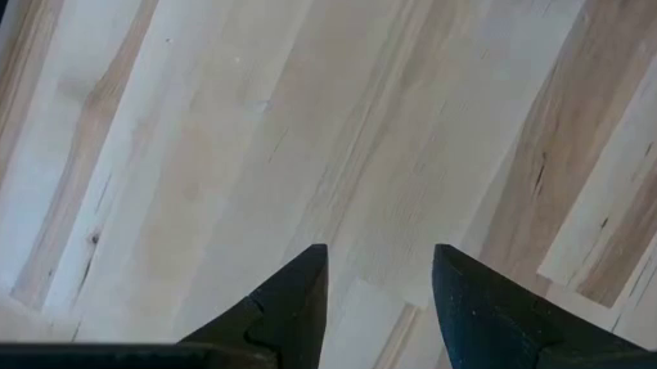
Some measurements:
- From where this photo was taken, how far away is the point at x=153, y=99? [centimeters] Number only.
= 26
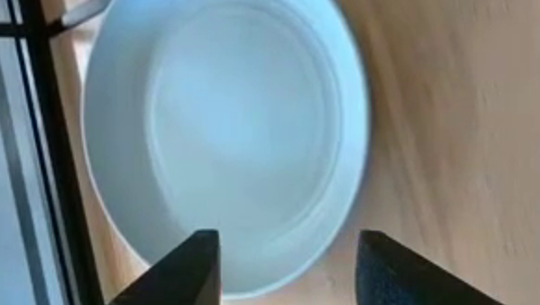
- From where this photo was taken, how far away is the point at x=130, y=125? [centimeters] Number only.
= 38
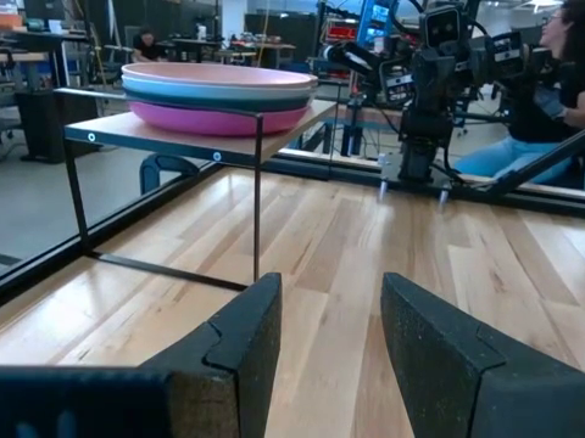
- From where this photo was taken, how far away is the point at x=299, y=85? [centimeters] Number only.
= 39
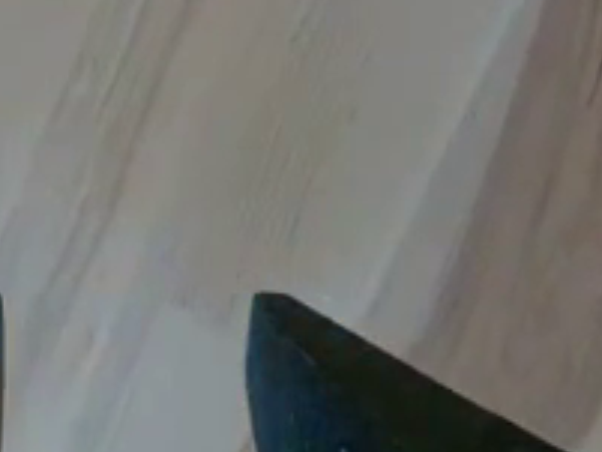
- From where this photo was taken, how far away is the point at x=121, y=145? [centimeters] Number only.
= 23
